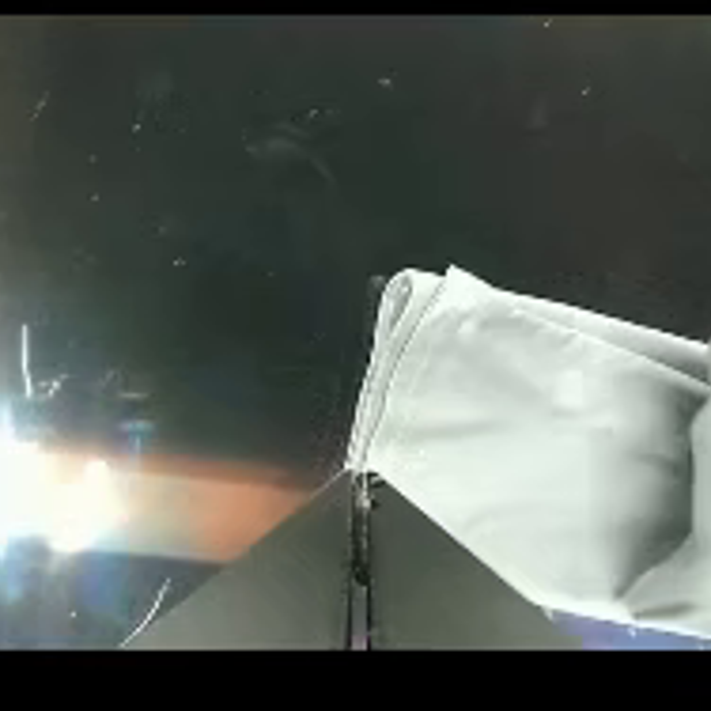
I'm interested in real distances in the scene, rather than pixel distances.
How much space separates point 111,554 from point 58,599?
0.034m

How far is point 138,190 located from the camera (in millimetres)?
467

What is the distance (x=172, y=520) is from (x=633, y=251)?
313 mm

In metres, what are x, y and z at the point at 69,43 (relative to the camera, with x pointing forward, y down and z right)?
(0.453, -0.157, -0.143)

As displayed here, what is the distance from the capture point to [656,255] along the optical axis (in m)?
0.556

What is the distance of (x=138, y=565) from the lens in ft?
1.560

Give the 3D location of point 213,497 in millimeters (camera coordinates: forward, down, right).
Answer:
(486, 76, -76)

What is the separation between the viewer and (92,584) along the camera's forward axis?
1.537 ft

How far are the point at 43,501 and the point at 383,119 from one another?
0.274 meters

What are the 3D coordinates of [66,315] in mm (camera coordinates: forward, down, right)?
(458, -20, -146)

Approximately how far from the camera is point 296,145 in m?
0.491

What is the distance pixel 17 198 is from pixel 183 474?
0.164 metres

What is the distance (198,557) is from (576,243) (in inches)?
11.13

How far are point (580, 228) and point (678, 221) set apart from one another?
68mm

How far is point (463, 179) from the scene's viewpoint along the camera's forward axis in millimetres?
521

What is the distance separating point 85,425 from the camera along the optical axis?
0.463 metres

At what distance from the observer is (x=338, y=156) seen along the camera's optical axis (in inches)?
19.63

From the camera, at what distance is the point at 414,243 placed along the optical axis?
1.682 ft
